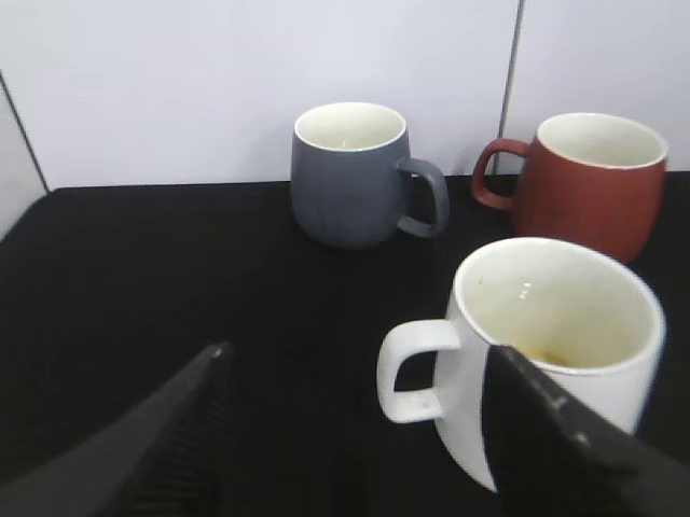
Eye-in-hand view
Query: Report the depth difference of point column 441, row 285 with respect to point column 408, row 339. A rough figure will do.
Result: Depth difference is 13 centimetres.
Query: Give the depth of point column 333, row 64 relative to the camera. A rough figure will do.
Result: The camera is 41 centimetres from point column 333, row 64.
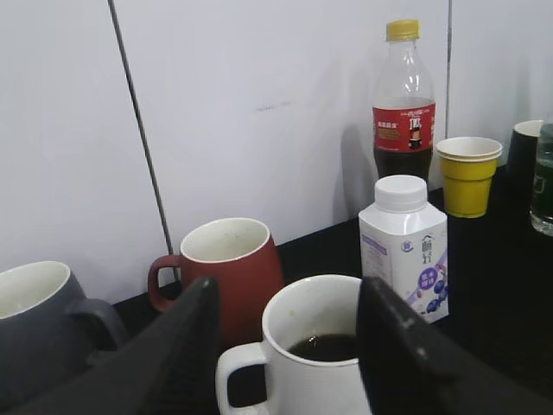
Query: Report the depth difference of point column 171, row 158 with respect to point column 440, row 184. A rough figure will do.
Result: Depth difference is -20 centimetres.
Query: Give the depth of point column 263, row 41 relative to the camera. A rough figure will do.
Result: The camera is 44 centimetres from point column 263, row 41.
